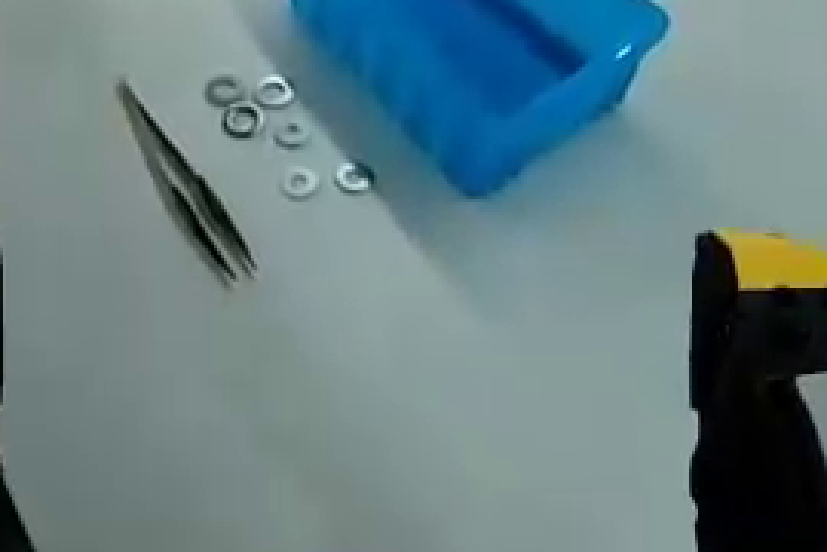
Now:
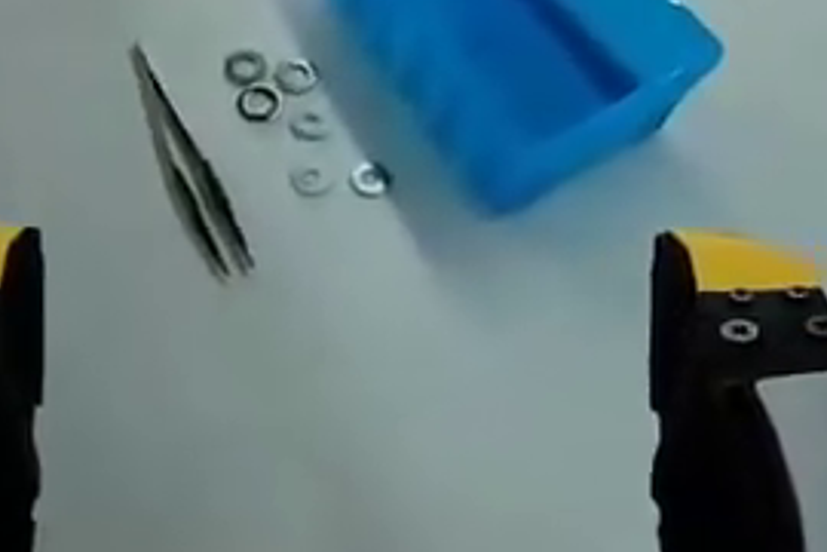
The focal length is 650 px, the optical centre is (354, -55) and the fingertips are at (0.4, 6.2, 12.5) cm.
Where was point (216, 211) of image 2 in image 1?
[216, 221]
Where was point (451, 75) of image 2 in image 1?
[419, 76]
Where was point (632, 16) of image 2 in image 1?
[585, 6]
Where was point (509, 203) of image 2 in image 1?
[484, 187]
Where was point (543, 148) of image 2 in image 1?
[509, 132]
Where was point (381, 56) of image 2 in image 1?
[351, 66]
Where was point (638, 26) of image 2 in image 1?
[591, 14]
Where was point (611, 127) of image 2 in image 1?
[570, 105]
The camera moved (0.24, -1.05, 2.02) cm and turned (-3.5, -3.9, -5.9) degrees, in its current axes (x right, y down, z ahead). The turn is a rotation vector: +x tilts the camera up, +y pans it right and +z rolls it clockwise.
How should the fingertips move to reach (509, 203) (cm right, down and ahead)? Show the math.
In image 1: (484, 187)
Lens distortion: too large to triangulate
Depth by eye: about 22.7 cm
Right of the camera: about 5.9 cm
Down from the camera: about 9.8 cm
Offset = (right, down, depth) - fingertips = (5.9, 9.8, 22.7) - (0.4, 6.2, 12.5) = (5.5, 3.6, 10.2) cm
Is that point where the fingertips would close? no
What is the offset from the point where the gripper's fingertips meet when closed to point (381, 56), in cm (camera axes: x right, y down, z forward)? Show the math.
In image 1: (351, 66)
Lens distortion: small
Without the rotation = (351, 66) rotated by (3.5, 3.9, 5.9) degrees = (385, 27)
Disparity in y = 27 - 56 = -29 px
Pixels from centre = 27 - (-55) = 82 px
Depth = (focal length * move down - pixels from centre * move ahead) / disparity = (650 * (-1.05) - 82 * 2.02) / (-29) = (-682.5 - 165.64) / (-29) = -848.14 / (-29) = 29.2 cm
Right of the camera = (x - centre x) * depth / focal length = (381 - 354) * 29.2 / 650 = 1.2 cm
Down from the camera = (y - centre y) * depth / focal length = (56 - (-55)) * 29.2 / 650 = 5.0 cm
Offset = (right, down, depth) - fingertips = (1.2, 5.0, 29.2) - (0.4, 6.2, 12.5) = (0.8, -1.2, 16.7) cm
Is that point where the fingertips would close? no
